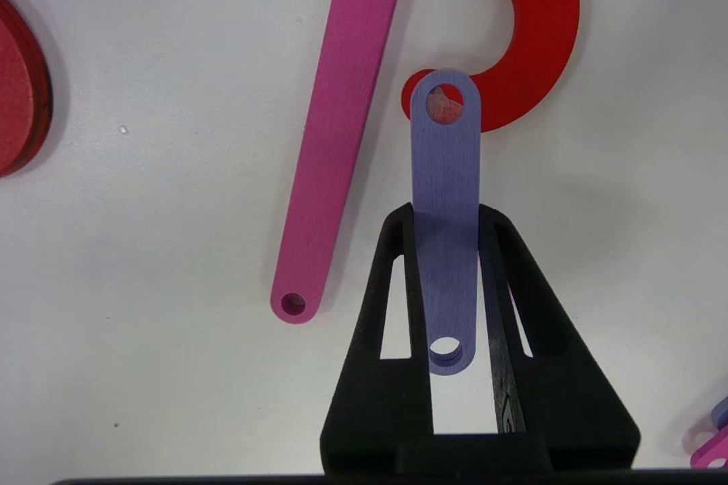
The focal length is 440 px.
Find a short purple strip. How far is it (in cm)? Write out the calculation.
Position in the image: (444, 168)
Endpoints: (414, 222), (478, 222)
Size in the image = 478 − 414 = 64 px
Real size ≈ 1.7 cm
Depth = focal length × real size / size in the image = 440 × 1.7 / 64 = 11.7 cm
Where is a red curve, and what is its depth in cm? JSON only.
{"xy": [535, 73], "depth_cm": 13.5}
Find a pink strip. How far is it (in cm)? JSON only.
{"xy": [335, 153], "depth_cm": 14.6}
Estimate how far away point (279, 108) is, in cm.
14.6
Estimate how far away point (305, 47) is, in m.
0.140
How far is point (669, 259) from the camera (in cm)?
16.0
